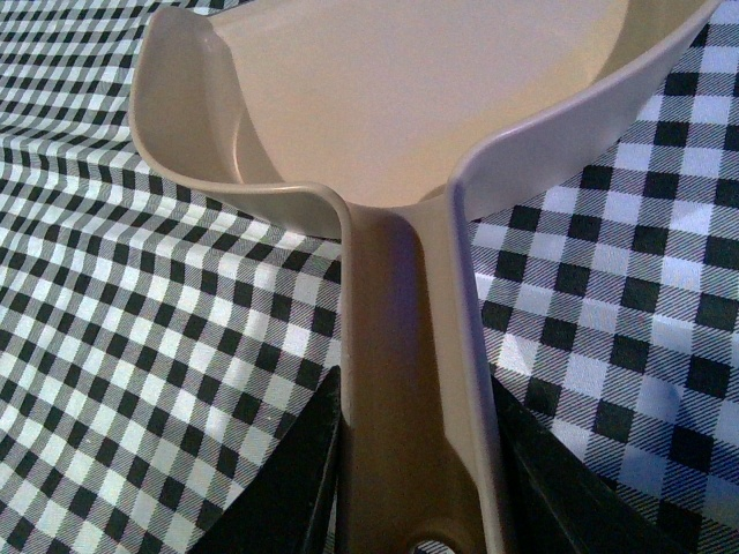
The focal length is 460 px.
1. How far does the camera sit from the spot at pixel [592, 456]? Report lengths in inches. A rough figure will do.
5 inches
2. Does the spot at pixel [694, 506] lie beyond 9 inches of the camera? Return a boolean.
false
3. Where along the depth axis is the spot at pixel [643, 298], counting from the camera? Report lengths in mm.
143 millimeters
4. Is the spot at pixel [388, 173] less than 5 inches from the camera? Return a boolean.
false
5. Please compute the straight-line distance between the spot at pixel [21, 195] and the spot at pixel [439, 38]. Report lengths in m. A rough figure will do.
0.27 meters
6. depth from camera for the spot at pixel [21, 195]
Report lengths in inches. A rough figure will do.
11 inches
